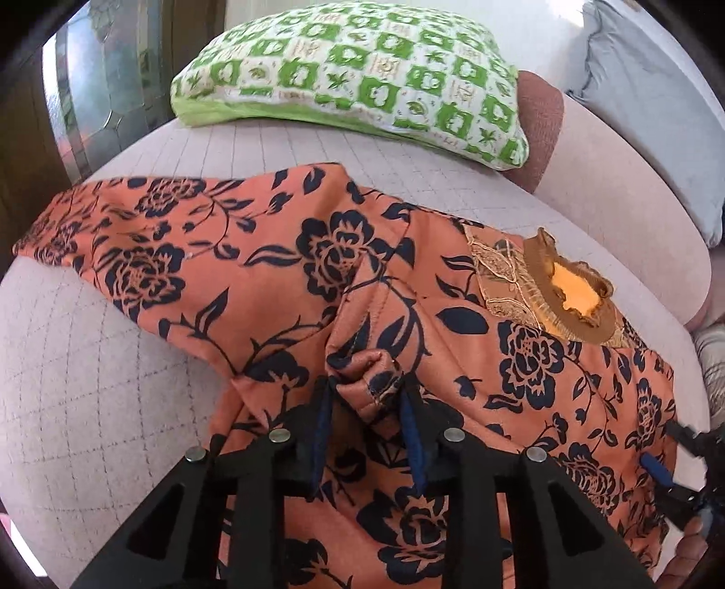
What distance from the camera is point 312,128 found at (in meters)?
0.33

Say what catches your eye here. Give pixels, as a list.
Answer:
- pale quilted sofa seat [91, 362]
- reddish-brown band [538, 127]
- grey cushion [643, 118]

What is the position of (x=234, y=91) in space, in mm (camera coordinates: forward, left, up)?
(242, 160, 279)

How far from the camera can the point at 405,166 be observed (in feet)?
1.02

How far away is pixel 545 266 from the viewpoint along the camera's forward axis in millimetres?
236

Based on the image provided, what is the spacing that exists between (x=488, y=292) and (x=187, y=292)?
0.670 feet

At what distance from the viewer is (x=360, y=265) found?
16.5 cm

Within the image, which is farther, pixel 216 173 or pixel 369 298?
pixel 216 173

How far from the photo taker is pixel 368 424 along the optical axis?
12.0 cm

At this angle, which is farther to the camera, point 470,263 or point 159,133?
point 159,133

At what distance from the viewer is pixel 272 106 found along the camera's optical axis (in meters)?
0.27

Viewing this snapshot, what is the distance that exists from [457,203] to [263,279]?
0.24 m

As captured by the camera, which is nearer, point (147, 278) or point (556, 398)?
point (147, 278)

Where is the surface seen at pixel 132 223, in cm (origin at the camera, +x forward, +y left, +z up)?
(17.1, 19.7, 7.6)

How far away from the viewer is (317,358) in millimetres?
136

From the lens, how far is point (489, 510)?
0.159ft

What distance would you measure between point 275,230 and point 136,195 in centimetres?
17.8

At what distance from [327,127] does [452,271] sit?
297 millimetres
